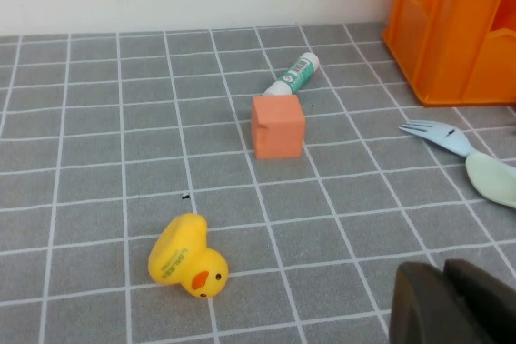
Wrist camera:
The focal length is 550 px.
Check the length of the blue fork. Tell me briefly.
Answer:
Approximately 5.9 cm.
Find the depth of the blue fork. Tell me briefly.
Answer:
Maybe 45.5 cm.
